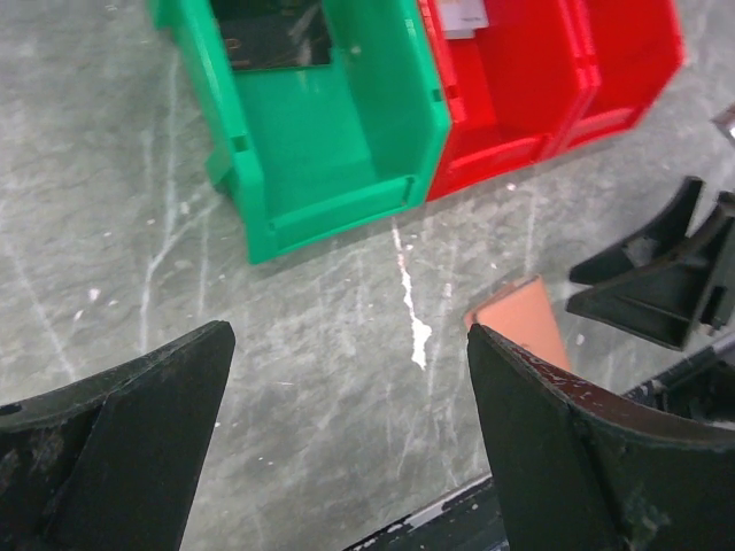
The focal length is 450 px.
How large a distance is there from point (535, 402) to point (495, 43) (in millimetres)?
329

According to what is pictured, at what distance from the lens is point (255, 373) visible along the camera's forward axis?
0.281 meters

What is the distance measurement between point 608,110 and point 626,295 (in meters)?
0.178

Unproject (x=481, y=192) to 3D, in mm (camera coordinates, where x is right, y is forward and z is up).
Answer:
(92, 358, 69)

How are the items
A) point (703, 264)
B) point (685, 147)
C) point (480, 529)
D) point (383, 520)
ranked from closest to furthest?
point (703, 264)
point (383, 520)
point (480, 529)
point (685, 147)

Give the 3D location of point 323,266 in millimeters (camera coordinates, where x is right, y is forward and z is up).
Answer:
(-29, 300, 8)

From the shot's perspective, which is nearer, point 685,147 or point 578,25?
point 578,25

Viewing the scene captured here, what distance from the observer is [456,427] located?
352mm

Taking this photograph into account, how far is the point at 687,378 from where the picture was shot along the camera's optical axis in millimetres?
479

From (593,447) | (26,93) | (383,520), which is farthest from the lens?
(383,520)

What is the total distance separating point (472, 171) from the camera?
0.303 meters

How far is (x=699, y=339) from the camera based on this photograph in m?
0.510

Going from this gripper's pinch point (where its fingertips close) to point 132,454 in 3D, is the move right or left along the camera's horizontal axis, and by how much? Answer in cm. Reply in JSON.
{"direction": "left", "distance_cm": 4.5}

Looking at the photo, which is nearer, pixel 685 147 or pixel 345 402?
pixel 345 402

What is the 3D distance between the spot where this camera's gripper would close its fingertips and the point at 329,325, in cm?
15.6

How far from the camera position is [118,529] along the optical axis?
0.264ft

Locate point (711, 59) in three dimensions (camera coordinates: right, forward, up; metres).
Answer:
(0.390, 0.503, 0.248)

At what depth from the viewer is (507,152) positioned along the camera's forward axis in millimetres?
311

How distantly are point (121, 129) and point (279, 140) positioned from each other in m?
0.089

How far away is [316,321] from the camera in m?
0.299

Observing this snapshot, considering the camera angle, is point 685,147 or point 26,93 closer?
point 26,93

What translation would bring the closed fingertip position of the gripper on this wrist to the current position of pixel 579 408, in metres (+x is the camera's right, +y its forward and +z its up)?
(0.036, -0.071, -0.004)

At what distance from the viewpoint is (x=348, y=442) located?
31.1 centimetres

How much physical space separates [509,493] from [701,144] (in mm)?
561

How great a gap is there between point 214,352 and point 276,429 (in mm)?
178

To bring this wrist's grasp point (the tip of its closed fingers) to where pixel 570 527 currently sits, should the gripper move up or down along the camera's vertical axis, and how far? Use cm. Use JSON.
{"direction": "down", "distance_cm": 2.3}

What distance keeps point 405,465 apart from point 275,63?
0.291 m
